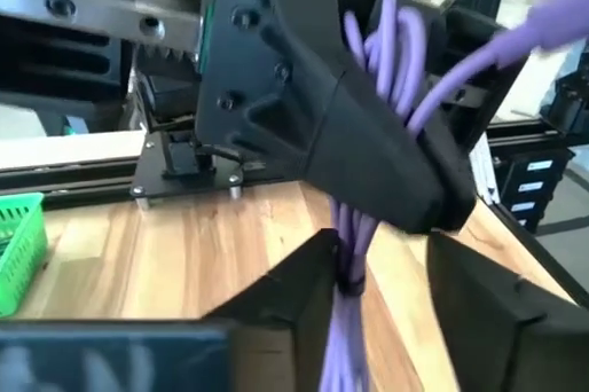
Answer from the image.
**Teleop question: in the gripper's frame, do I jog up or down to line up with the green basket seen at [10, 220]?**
Down.

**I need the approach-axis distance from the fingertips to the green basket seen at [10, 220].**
0.230 m.

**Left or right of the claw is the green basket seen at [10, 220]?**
Left.

